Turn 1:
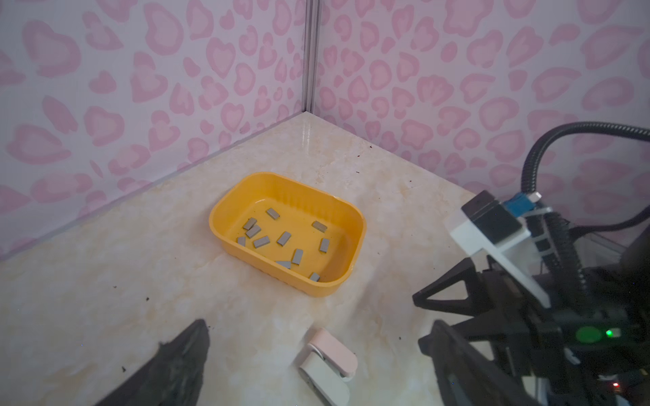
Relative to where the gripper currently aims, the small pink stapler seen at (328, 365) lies 1.7 cm right and 20.6 cm down.
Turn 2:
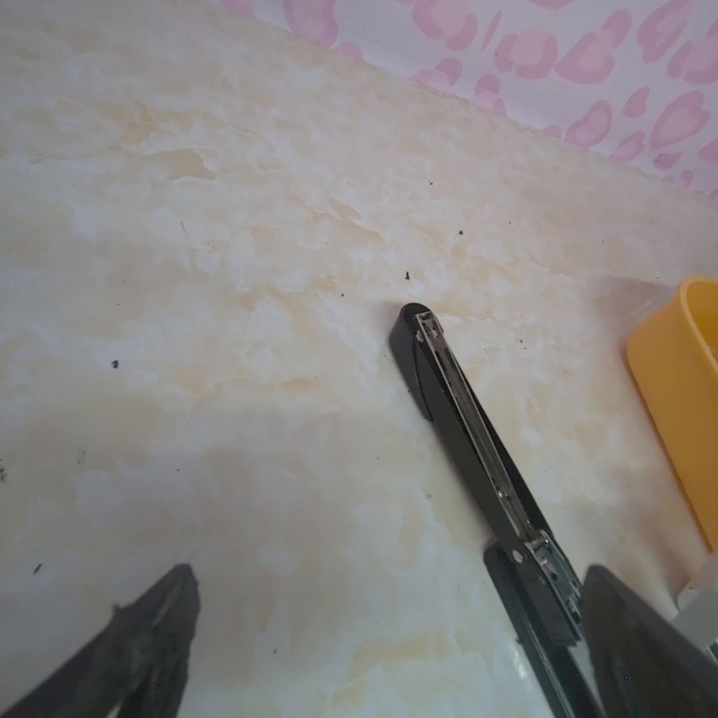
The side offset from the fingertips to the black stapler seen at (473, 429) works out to 5.2 cm right.
